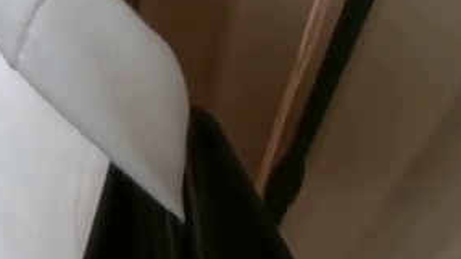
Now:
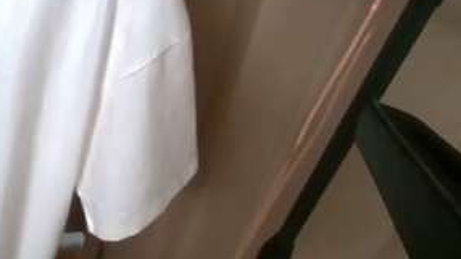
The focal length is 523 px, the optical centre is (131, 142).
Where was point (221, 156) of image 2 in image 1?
[230, 93]
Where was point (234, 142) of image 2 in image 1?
[242, 75]
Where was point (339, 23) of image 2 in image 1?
out of view
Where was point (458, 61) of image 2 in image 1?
out of view
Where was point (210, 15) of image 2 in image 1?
out of view
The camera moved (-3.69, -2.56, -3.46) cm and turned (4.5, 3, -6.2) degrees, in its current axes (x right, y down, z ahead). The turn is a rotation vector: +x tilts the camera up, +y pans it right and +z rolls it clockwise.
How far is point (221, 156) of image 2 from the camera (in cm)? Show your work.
Same point in image 1: (230, 93)
Lens distortion: small
Without the rotation = (230, 93) rotated by (-4.5, -3, 6.2) degrees = (204, 144)
Parallax in x = 204 - 221 = -17 px
Pixels from centre = 204 - 131 = 73 px
Depth = (focal length * move right - pixels from centre * move ahead) / parallax = (523 * (-3.69) - 73 * (-3.46)) / (-17) = (-1929.87 - (-252.58)) / (-17) = -1677.29 / (-17) = 98.7 cm
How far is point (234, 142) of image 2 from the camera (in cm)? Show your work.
Same point in image 1: (242, 75)
Lens distortion: small
Without the rotation = (242, 75) rotated by (-4.5, -3, 6.2) degrees = (217, 127)
Parallax in x = 217 - 234 = -17 px
Pixels from centre = 217 - 131 = 86 px
Depth = (focal length * move right - pixels from centre * move ahead) / parallax = (523 * (-3.69) - 86 * (-3.46)) / (-17) = (-1929.87 - (-297.56)) / (-17) = -1632.31 / (-17) = 96.0 cm
